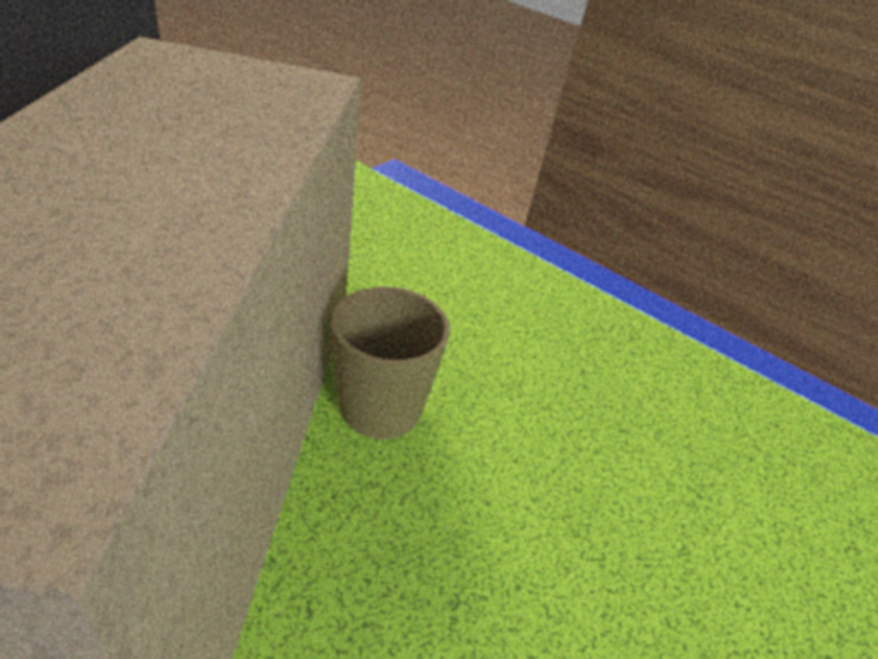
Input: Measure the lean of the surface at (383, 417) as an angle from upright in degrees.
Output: 6
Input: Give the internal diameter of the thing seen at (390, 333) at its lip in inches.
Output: 1.8
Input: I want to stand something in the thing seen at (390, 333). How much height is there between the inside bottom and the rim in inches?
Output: 1.9
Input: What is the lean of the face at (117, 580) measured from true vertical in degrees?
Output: 0
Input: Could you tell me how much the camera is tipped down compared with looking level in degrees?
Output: 40
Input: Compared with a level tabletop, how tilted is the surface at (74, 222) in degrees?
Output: 0
